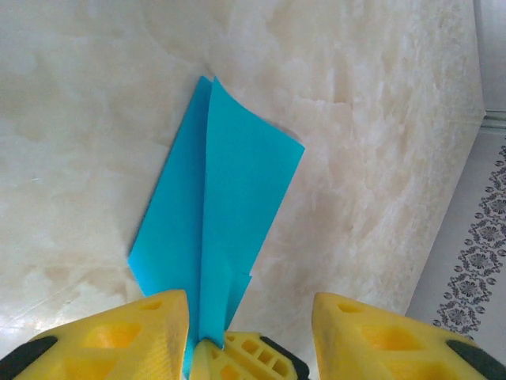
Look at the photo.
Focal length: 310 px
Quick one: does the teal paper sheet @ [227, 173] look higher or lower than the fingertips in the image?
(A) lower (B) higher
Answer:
(B) higher
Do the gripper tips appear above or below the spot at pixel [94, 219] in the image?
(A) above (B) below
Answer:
(B) below
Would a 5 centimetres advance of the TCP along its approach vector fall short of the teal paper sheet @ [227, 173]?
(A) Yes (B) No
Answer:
(A) Yes
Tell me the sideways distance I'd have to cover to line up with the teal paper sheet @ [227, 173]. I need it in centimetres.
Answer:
left by 1.4 centimetres
